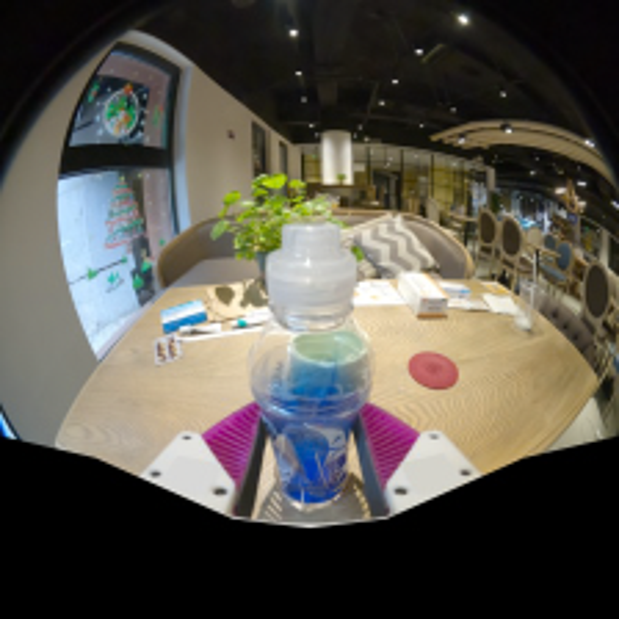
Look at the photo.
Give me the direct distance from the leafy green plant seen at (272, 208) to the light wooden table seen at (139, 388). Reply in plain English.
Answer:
About 45cm apart.
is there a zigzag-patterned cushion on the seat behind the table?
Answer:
Yes, a grey and white one
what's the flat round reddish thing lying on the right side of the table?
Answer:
Looks like a coaster or small mat
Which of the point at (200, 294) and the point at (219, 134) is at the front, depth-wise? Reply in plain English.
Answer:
The point at (200, 294) is closer to the camera.
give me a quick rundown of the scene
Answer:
A gripper with purple ribbed fingers is at a wooden table in what looks like a cafe, with a clear and blue plastic bottle right in front of it. Small boxes, papers and a leafy plant sit further back on the table. There's a window with Christmas decorations on the left and more seating on the right under a dark ceiling with spotlights.
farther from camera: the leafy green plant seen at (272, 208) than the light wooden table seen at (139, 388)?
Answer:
Yes.
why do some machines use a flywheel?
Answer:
It stores rotational energy and smooths out changes in speed.
